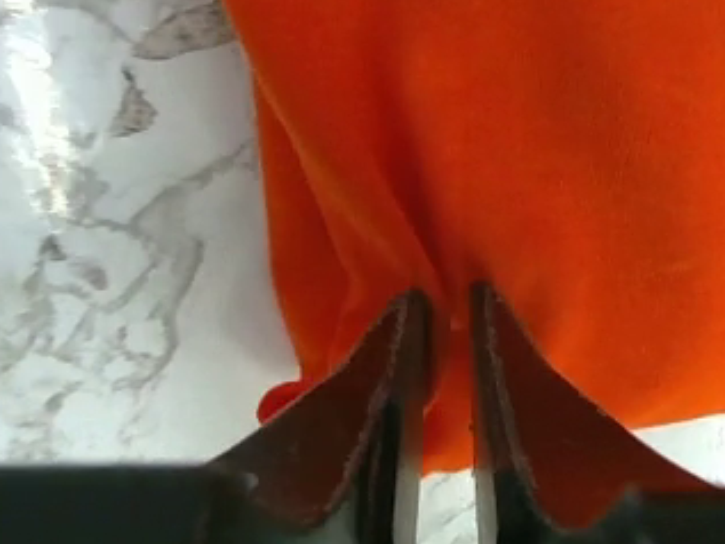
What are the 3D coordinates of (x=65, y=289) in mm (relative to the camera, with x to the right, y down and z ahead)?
(-51, 3, 162)

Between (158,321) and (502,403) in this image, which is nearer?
(502,403)

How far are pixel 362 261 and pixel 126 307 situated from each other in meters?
0.04

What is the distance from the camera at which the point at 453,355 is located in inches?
6.18

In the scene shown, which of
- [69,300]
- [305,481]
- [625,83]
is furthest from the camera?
[69,300]

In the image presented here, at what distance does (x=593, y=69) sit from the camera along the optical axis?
14.2cm

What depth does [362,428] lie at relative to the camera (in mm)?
91

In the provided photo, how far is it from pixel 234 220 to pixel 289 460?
82 millimetres

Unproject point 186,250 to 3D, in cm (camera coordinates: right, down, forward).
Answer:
(-3.1, -0.4, 16.2)

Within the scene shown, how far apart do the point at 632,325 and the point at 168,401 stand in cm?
8.8

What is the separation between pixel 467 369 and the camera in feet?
0.52

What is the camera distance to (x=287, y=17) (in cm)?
13.5

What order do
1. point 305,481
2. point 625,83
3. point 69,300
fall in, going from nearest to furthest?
point 305,481
point 625,83
point 69,300

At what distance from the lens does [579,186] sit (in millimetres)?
150

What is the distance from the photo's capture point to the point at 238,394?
17.9 cm

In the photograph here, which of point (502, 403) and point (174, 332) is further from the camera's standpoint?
point (174, 332)

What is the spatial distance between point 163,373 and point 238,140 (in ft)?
0.16

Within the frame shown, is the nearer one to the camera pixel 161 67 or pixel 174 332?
pixel 161 67

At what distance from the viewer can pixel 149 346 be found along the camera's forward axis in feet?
0.56

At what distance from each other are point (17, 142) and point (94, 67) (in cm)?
1.8

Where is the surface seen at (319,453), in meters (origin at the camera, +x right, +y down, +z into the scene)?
(-0.004, 0.017, 0.086)

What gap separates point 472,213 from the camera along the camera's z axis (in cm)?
15.0

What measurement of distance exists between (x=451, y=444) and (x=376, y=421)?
0.239 ft
